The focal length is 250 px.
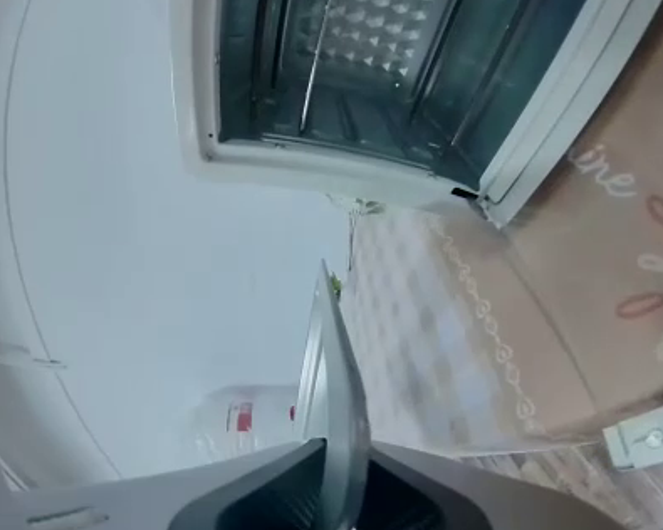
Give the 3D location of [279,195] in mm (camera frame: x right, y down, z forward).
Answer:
(-161, -219, 797)

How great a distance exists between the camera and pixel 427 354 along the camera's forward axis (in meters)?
0.301

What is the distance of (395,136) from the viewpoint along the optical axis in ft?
0.761

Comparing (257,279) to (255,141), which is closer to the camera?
(255,141)

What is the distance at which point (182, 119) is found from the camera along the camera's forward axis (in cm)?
14.5

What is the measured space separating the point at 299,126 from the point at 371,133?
0.066m

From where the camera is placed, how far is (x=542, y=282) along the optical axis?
0.521ft

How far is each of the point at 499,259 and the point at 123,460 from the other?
2.099m

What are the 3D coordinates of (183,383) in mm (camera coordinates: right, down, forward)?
(-665, 496, 956)

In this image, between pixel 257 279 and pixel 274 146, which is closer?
pixel 274 146

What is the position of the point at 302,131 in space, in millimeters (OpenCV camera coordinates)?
(-23, -106, 197)

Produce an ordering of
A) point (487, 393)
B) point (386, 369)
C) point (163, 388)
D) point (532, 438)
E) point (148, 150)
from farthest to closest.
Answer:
point (163, 388), point (148, 150), point (386, 369), point (487, 393), point (532, 438)

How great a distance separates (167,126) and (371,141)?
0.789 metres

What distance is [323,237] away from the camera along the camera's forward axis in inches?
33.64

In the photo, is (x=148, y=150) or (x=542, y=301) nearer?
(x=542, y=301)

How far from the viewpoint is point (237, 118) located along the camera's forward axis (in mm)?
175

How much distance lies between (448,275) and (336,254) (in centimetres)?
60.8

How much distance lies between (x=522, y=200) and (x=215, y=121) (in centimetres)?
22.2

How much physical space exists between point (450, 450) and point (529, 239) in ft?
0.755

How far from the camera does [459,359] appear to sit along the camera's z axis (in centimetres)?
23.9

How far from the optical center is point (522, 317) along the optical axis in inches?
6.76

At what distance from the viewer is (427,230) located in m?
0.348

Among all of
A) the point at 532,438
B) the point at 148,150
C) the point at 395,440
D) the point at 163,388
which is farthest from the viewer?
the point at 163,388
